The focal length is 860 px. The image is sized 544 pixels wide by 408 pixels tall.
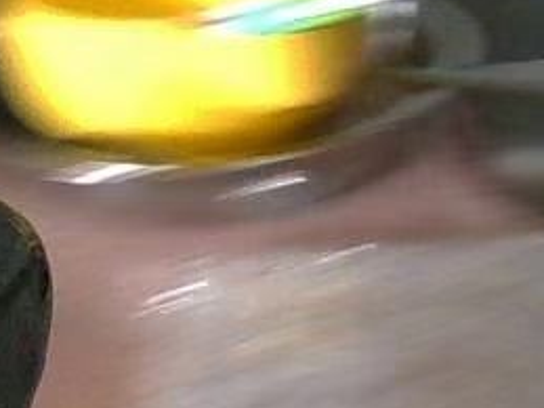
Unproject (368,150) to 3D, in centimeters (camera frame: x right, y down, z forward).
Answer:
(2.7, -1.5, 23.4)

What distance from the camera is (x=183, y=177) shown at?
219mm

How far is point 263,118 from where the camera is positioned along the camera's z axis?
21.5 centimetres

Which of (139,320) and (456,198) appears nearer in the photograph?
(139,320)

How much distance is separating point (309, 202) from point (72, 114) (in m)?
0.070

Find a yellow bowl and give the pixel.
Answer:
(166, 28)

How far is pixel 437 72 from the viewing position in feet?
0.804

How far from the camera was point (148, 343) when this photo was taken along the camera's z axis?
17.5 cm

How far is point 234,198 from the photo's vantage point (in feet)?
0.726

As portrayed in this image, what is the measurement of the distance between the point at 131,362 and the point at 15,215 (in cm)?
7.9

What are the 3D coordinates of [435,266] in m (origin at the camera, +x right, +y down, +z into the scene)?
(0.036, 0.014, 0.187)

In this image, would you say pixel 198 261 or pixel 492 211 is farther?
pixel 492 211

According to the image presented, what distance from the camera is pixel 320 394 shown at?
0.157m

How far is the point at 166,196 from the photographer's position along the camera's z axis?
0.734 ft

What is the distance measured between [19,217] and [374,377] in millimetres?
84

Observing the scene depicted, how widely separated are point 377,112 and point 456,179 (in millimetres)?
37

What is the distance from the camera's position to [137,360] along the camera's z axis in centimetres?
17.1

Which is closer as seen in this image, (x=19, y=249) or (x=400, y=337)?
(x=19, y=249)
